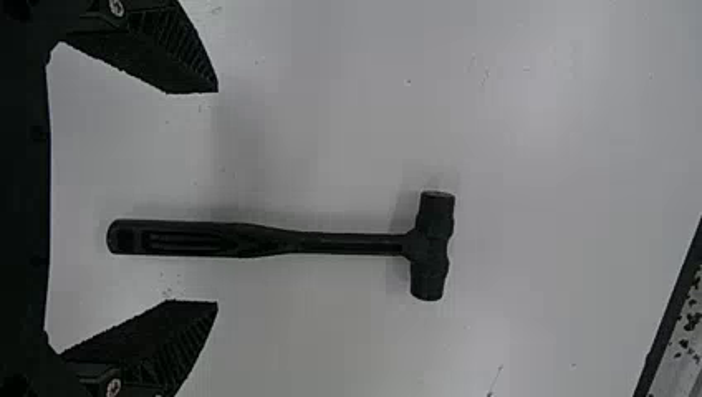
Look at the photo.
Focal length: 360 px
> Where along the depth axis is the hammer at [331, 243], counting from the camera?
22.1 cm
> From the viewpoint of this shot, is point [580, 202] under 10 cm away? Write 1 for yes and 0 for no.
0
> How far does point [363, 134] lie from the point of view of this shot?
22.6 cm
